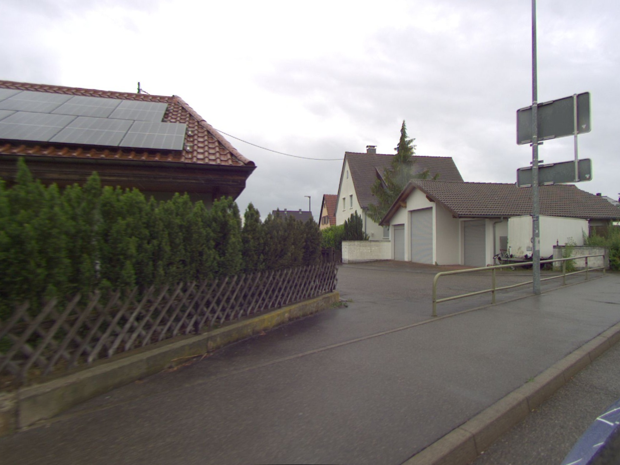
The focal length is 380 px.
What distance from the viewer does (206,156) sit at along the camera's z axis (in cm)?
687

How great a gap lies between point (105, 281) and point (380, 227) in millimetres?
31816

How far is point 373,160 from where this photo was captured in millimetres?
38236

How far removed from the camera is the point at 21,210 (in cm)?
311

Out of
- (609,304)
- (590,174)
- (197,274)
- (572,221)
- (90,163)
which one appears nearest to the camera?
(197,274)

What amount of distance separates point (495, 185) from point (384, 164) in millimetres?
9934

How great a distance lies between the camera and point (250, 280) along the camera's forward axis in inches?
206

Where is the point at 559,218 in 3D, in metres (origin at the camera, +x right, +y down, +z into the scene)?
(11.34, -0.62, 17.81)

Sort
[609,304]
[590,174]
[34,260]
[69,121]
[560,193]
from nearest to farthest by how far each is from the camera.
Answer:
[34,260] → [69,121] → [609,304] → [590,174] → [560,193]

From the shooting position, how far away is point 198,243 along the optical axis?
4904 mm

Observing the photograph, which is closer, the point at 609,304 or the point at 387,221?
the point at 609,304

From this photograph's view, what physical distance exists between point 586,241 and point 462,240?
590 centimetres

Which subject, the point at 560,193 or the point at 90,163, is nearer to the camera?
the point at 90,163

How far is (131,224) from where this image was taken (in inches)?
158

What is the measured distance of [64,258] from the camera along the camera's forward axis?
3.28m

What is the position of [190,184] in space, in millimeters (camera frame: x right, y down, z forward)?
(-2164, -840, 6893)

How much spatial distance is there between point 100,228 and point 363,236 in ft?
86.8

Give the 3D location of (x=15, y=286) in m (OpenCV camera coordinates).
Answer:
(-2.37, 0.42, 3.05)

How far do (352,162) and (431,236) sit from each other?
1581 centimetres

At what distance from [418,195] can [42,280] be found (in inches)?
923

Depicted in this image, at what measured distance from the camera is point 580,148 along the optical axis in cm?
896

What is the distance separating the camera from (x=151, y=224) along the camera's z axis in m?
4.27

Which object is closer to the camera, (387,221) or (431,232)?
(431,232)
